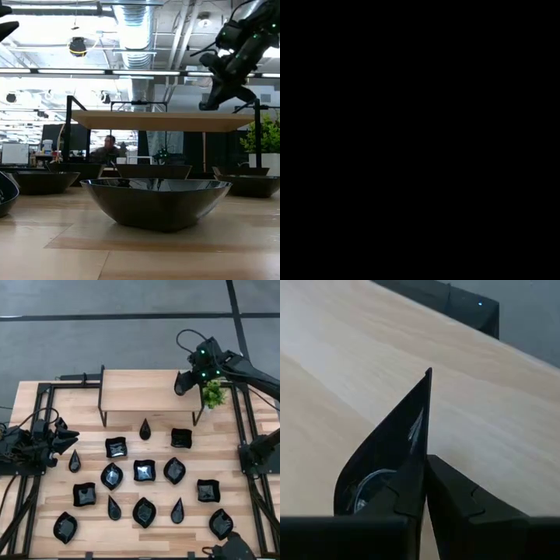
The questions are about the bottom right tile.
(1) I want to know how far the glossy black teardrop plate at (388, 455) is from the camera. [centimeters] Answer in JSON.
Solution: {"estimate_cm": 11.5}
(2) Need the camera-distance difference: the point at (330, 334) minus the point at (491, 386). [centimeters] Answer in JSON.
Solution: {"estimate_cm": 4.9}
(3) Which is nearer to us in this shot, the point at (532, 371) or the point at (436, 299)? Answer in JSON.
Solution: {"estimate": "point at (532, 371)"}
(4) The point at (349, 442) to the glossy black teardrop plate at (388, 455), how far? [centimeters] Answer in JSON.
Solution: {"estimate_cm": 6.4}
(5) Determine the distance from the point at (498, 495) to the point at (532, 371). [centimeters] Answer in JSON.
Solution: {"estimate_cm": 7.1}
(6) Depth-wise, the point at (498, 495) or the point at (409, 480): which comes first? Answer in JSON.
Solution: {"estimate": "point at (409, 480)"}
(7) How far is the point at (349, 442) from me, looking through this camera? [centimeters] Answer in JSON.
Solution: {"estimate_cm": 16.9}
